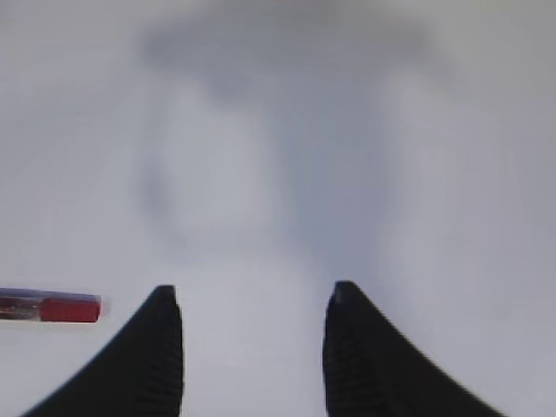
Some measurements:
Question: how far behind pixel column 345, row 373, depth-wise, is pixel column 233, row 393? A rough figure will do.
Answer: 10 inches

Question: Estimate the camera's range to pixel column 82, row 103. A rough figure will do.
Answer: 13 inches

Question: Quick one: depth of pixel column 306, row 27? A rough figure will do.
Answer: 14 inches

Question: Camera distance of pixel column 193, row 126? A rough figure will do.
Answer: 14 inches

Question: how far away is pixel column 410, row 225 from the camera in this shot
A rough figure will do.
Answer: 14 inches

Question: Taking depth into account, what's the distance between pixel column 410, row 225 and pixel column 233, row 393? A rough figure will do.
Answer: 6 inches

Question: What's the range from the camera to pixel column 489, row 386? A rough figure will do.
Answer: 14 inches

